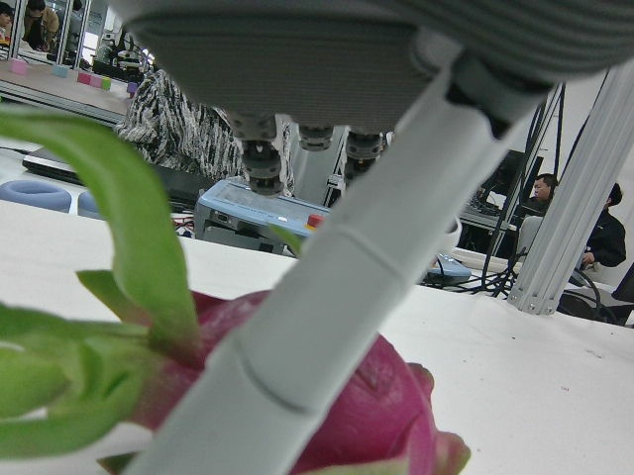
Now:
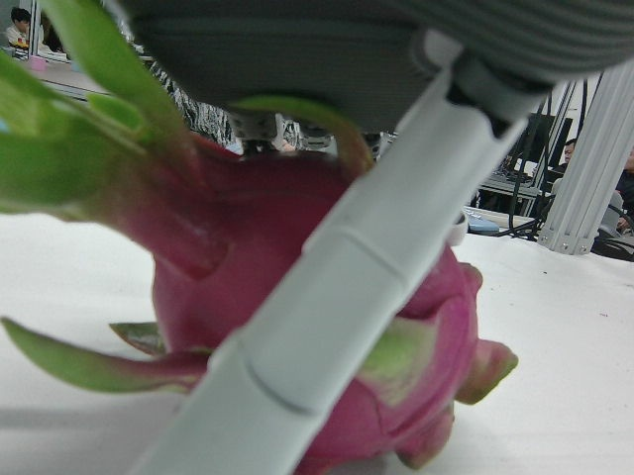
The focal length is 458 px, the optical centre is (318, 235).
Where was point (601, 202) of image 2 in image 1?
[567, 266]
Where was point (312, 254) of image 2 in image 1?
moved
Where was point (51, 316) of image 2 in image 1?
hidden
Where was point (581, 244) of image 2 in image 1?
[547, 305]
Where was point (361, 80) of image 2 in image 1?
on the gripper
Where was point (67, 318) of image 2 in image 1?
hidden
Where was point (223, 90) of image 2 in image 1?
on the gripper
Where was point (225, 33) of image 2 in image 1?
on the gripper
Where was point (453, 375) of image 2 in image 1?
out of view
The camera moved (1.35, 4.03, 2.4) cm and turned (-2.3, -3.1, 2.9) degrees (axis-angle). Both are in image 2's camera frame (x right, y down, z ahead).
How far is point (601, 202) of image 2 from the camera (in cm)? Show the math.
Match in image 1: (567, 266)
Lens distortion: small
Without the rotation = (567, 266) rotated by (2.3, 3.1, -2.9) degrees = (601, 235)
Shift in y = 235 - 202 = 33 px
Pixels from centre = 235 - 235 = 0 px
Depth = (focal length * move down - pixels from centre * move ahead) / shift = (458 * 4.03 - 0 * 2.4) / 33 = (1845.74 - 0) / 33 = 1845.74 / 33 = 55.9 cm
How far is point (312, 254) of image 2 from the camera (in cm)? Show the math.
Match in image 1: it moved, so can't triangulate
Estimated depth: about 6.8 cm
